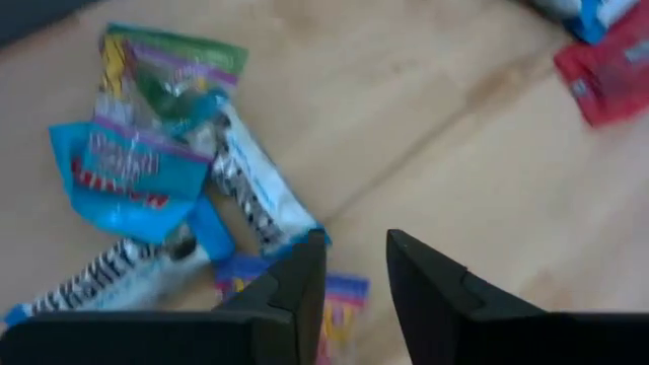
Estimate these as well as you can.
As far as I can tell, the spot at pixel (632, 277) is 0.202 m from the camera.
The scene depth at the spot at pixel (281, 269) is 0.076 m.
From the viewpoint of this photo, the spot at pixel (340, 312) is 0.165 m away.
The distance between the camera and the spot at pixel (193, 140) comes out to 0.140 m.
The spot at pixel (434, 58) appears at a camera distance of 0.184 m.
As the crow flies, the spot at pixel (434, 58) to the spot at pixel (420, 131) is 0.043 m.
